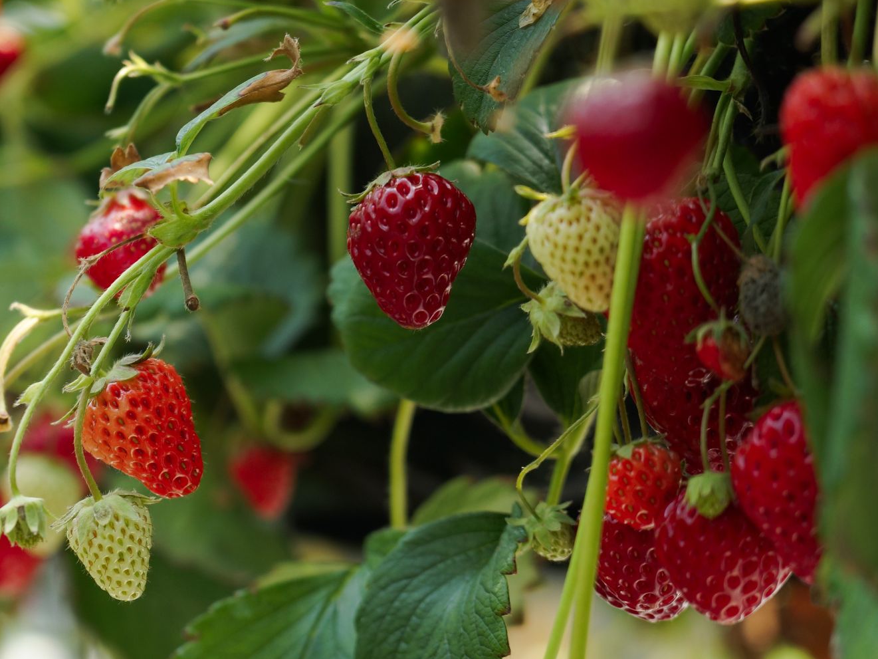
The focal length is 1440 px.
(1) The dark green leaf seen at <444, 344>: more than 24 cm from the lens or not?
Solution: yep
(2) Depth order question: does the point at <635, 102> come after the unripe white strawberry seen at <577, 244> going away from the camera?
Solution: nope
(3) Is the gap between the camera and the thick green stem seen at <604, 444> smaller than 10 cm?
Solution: nope
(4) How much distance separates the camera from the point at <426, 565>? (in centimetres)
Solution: 36
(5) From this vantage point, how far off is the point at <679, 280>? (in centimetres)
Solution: 32
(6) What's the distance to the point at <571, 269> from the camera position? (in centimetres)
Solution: 32
